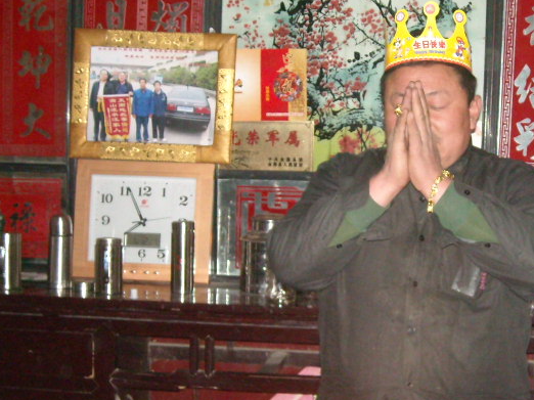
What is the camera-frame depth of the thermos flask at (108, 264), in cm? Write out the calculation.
Edges: (108, 237), (108, 299)
Physical size parallel to the image plane ≈ 16.5 cm
Size in pixels = 299 − 237 = 62 px
Focal length ≈ 1060 px
Distance from the camera = focal length × physical size ÷ size in pixels = 1060 × 16.5 ÷ 62 = 282.1 cm
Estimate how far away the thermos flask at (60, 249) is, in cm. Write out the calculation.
Edges: (61, 212), (59, 296)
Physical size parallel to the image plane ≈ 24.5 cm
Size in pixels = √((61 − 59)² + (296 − 212)²) = 84 px
Distance from the camera = focal length × physical size ÷ size in pixels = 1060 × 24.5 ÷ 84 = 309.2 cm
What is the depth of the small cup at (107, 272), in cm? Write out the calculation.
Edges: (108, 237), (108, 299)
Physical size parallel to the image plane ≈ 16.5 cm
Size in pixels = 299 − 237 = 62 px
Distance from the camera = focal length × physical size ÷ size in pixels = 1060 × 16.5 ÷ 62 = 282.1 cm
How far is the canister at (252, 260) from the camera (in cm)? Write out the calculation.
Edges: (256, 230), (252, 296)
Physical size parallel to the image plane ≈ 18.0 cm
Size in pixels = √((256 − 252)² + (296 − 230)²) = 66 px
Distance from the camera = focal length × physical size ÷ size in pixels = 1060 × 18.0 ÷ 66 = 289.1 cm
